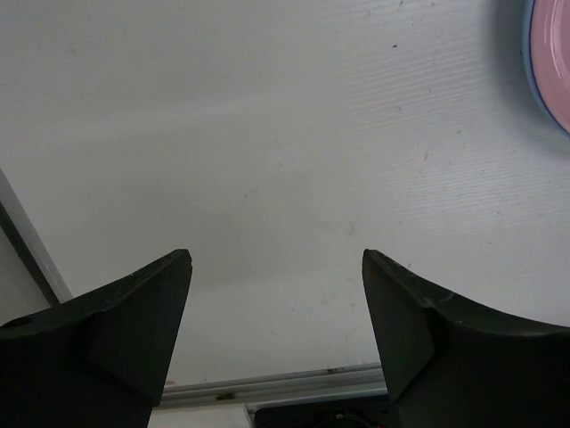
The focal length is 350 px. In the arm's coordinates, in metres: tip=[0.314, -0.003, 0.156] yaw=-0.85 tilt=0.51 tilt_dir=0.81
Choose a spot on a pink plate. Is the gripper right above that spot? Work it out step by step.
Pink plate: at (554, 62)
Where the gripper would land: (288, 172)
Error right in the picture ≈ 0.176 m
Error up in the picture ≈ 0.080 m
Picture right, in the arm's axes = (cos(yaw), sin(yaw)) = (cos(-0.85), sin(-0.85)) = (0.660, -0.751)
Picture up, in the arm's axes = (-sin(yaw), cos(yaw)) = (0.751, 0.660)
Move = error right × picture right + error up × picture up = 0.176 × (0.660, -0.751) + 0.080 × (0.751, 0.660) = (0.176, -0.079) m
New position = tip + move = (0.314, -0.003) + (0.176, -0.079) = (0.490, -0.082) m
Distance to move = √(0.176² + (-0.079)²) = 0.193 m
Lined up (within 0.02 m)? 0.193 ≥ 0.02, so no
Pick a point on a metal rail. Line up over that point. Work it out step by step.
Metal rail: at (294, 386)
Where the gripper would land: (288, 172)
Error right in the picture ≈ 0.005 m
Error up in the picture ≈ -0.245 m
Picture right, in the arm's axes = (cos(yaw), sin(yaw)) = (cos(-0.85), sin(-0.85)) = (0.660, -0.751)
Picture up, in the arm's axes = (-sin(yaw), cos(yaw)) = (0.751, 0.660)
Move = error right × picture right + error up × picture up = 0.005 × (0.660, -0.751) + (-0.245) × (0.751, 0.660) = (-0.181, -0.165) m
New position = tip + move = (0.314, -0.003) + (-0.181, -0.165) = (0.133, -0.168) m
Distance to move = √((-0.181)² + (-0.165)²) = 0.245 m
Lined up already (within 0.02 m)? 0.245 ≥ 0.02, so no
